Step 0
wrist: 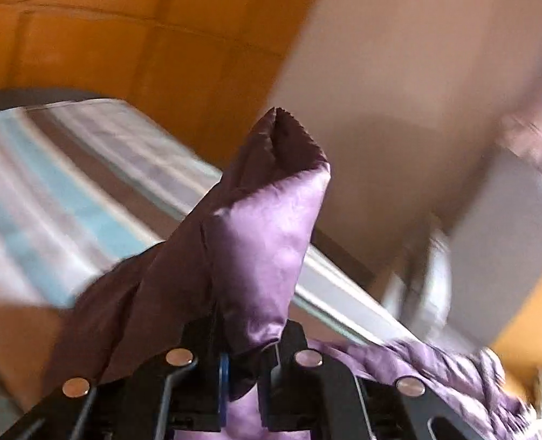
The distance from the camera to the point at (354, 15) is 129.2 centimeters.
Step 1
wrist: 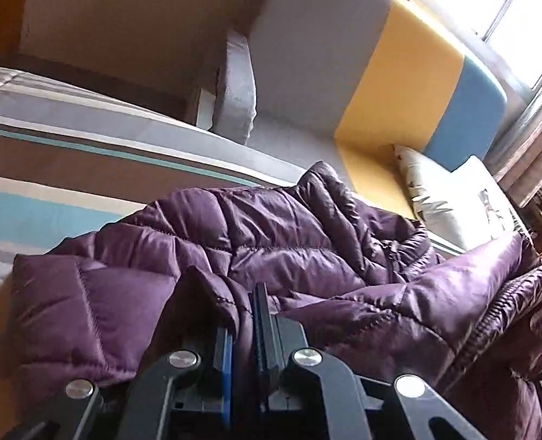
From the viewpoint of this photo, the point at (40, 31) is 105.1 centimeters away.
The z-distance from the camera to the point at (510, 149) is 139.8 centimeters.
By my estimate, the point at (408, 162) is 104.6 centimeters from the camera.
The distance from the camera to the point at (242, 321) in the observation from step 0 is 8.5 centimeters.
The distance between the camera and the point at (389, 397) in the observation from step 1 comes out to 7.2 centimeters.
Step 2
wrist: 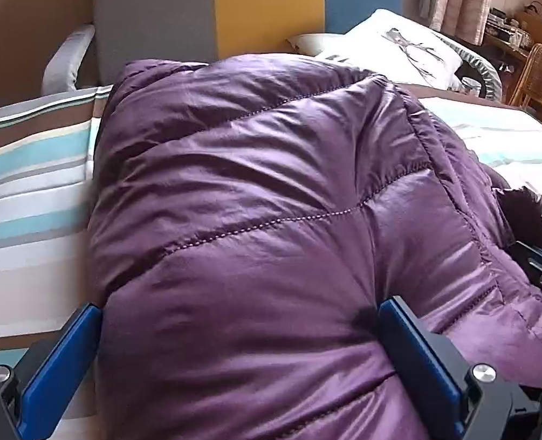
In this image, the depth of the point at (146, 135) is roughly 13.6 centimeters.
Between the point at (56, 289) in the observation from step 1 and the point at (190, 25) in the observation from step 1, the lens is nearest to the point at (56, 289) in the observation from step 1.
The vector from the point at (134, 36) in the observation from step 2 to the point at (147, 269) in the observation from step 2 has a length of 99.4 centimeters.
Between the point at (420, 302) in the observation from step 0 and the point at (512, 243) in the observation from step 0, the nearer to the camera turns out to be the point at (420, 302) in the observation from step 0.
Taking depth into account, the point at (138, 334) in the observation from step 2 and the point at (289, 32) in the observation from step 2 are 110.6 centimeters apart.
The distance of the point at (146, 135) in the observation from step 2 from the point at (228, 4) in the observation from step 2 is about 96.6 centimeters.
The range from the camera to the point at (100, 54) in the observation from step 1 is 116.4 centimeters.
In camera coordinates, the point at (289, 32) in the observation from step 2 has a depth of 97.6 centimeters.
